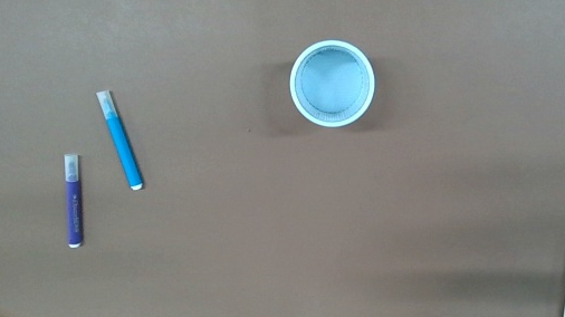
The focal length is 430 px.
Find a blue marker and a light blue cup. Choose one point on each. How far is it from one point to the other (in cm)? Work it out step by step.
Blue marker: at (127, 160), depth ≈ 57.1 cm
Light blue cup: at (333, 74), depth ≈ 54.5 cm
Difference in the image plane ≈ 29.2 cm
Depth difference = 57.1 − 54.5 = 2.6 cm
Distance = √(difference in the image plane² + depth difference²) = √(29.2² + 2.6²) = 29.3 cm
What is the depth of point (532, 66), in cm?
54.7
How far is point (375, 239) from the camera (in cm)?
61.2
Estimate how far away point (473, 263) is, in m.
0.623
